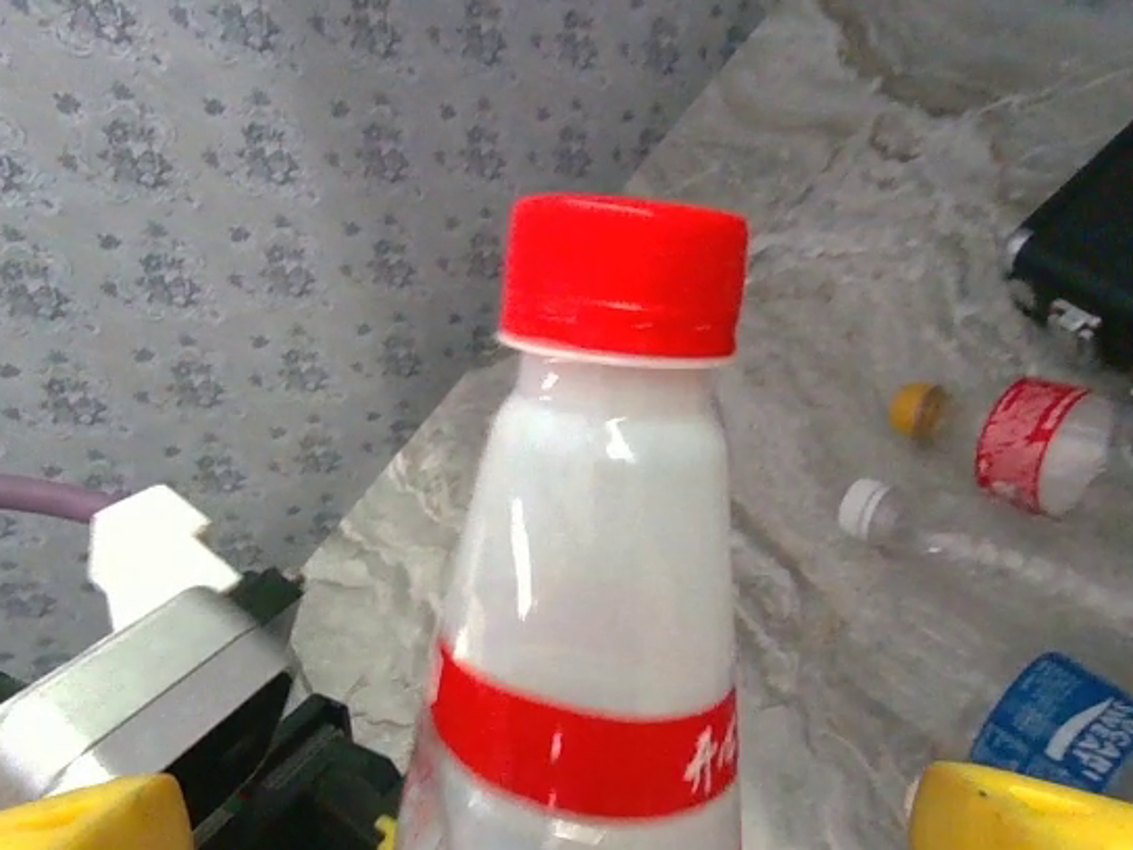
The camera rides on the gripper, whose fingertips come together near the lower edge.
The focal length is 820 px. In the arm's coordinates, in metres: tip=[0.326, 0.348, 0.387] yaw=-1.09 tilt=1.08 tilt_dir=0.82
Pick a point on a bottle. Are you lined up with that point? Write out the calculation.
Bottle: at (592, 646)
Going straight down, the gripper lands at: (631, 830)
Offset right in the image ≈ 0.004 m
Offset up in the image ≈ 0.021 m
Image right, in the arm's axes = (cos(yaw), sin(yaw)) = (cos(-1.09), sin(-1.09)) = (0.462, -0.887)
Image up, in the arm's axes = (-sin(yaw), cos(yaw)) = (0.887, 0.462)
Move = offset right × image right + offset up × image up = 0.004 × (0.462, -0.887) + 0.021 × (0.887, 0.462) = (0.020, 0.006) m
Target = tip + move = (0.326, 0.348) + (0.020, 0.006) = (0.346, 0.354) m
Length of the move = √(0.020² + 0.006²) = 0.021 m
Lined up (within 0.02 m)? 0.021 ≥ 0.02, so no
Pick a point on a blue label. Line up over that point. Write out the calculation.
Blue label: at (1063, 719)
Going straight down, the gripper lands at: (631, 830)
Offset right in the image ≈ 0.053 m
Offset up in the image ≈ 0.069 m
Image right, in the arm's axes = (cos(yaw), sin(yaw)) = (cos(-1.09), sin(-1.09)) = (0.462, -0.887)
Image up, in the arm's axes = (-sin(yaw), cos(yaw)) = (0.887, 0.462)
Move = offset right × image right + offset up × image up = 0.053 × (0.462, -0.887) + 0.069 × (0.887, 0.462) = (0.086, -0.015) m
Target = tip + move = (0.326, 0.348) + (0.086, -0.015) = (0.412, 0.333) m
Length of the move = √(0.086² + (-0.015)²) = 0.087 m
Lined up before moving (within 0.02 m)? 0.087 ≥ 0.02, so no
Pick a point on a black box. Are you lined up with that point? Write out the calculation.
Black box: at (1123, 228)
Going straight down, the gripper lands at: (631, 830)
Offset right in the image ≈ 0.145 m
Offset up in the image ≈ 0.284 m
Image right, in the arm's axes = (cos(yaw), sin(yaw)) = (cos(-1.09), sin(-1.09)) = (0.462, -0.887)
Image up, in the arm's axes = (-sin(yaw), cos(yaw)) = (0.887, 0.462)
Move = offset right × image right + offset up × image up = 0.145 × (0.462, -0.887) + 0.284 × (0.887, 0.462) = (0.319, 0.003) m
Target = tip + move = (0.326, 0.348) + (0.319, 0.003) = (0.645, 0.351) m
Length of the move = √(0.319² + 0.003²) = 0.319 m
Lined up (within 0.02 m)? 0.319 ≥ 0.02, so no
